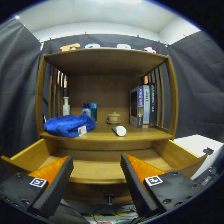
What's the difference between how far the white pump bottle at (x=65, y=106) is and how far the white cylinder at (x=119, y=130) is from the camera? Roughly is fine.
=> 19 centimeters
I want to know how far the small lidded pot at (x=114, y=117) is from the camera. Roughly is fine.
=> 62 centimeters
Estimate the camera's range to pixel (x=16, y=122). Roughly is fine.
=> 66 centimeters
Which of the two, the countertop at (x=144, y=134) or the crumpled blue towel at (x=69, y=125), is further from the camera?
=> the countertop
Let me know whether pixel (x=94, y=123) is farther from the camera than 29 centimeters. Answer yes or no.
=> yes
